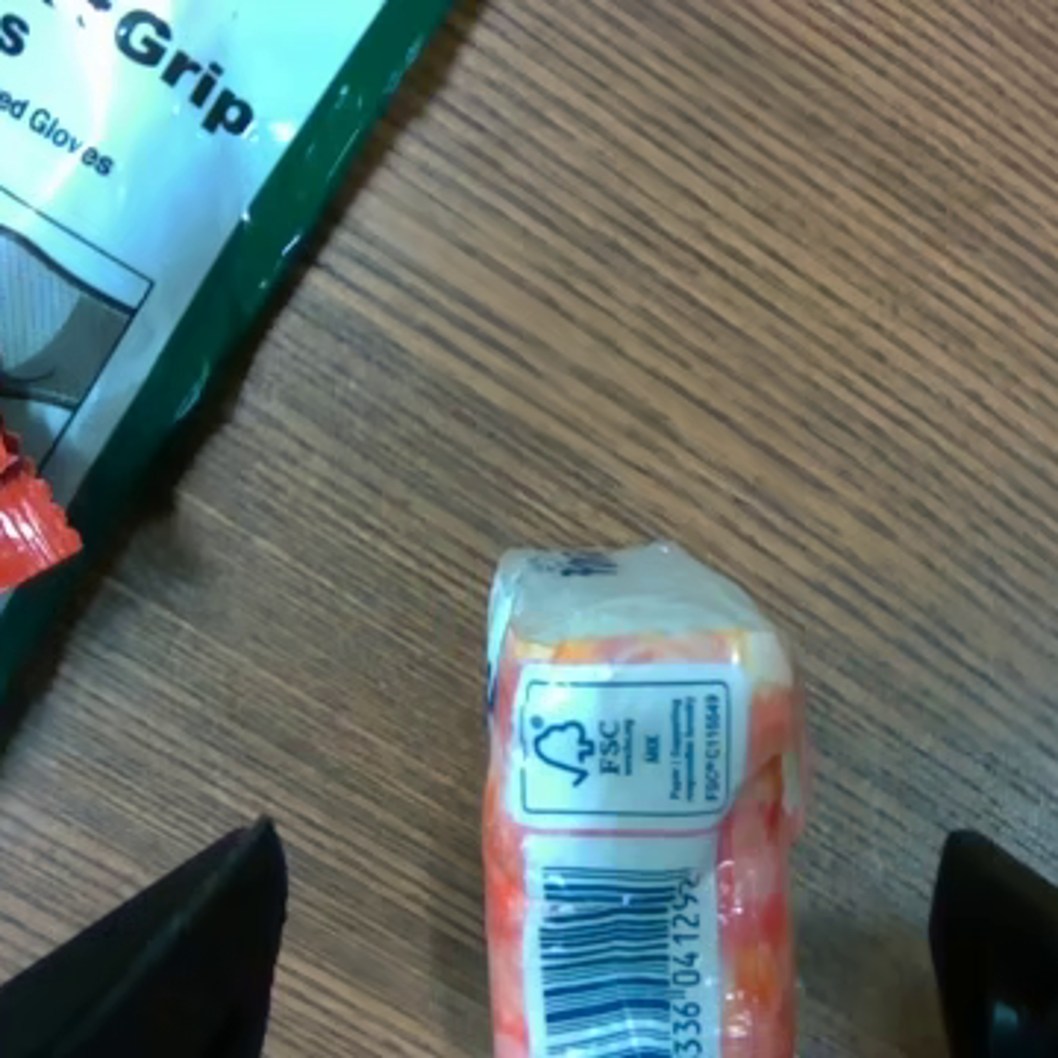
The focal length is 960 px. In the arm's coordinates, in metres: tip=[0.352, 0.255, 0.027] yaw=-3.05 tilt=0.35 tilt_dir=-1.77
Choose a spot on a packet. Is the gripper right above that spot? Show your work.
Packet: pixel (648, 739)
Spot straight below the gripper: (606, 876)
Gap right in the picture ≈ 0.002 m
Gap up in the picture ≈ 0.020 m
Picture right, in the arm's axes = (cos(yaw), sin(yaw)) = (cos(-3.05), sin(-3.05)) = (-0.996, -0.091)
Picture up, in the arm's axes = (-sin(yaw), cos(yaw)) = (0.091, -0.996)
Move = gap right · picture right + gap up · picture up = 0.002 · (-0.996, -0.091) + 0.020 · (0.091, -0.996) = (0.000, -0.020) m
Target = tip + move = (0.352, 0.255) + (0.000, -0.020) = (0.352, 0.235) m
Length of the move = √(0.000² + (-0.020)²) = 0.02000 m
Lined up (within 0.02 m)? 0.02000 ≥ 0.02, so no
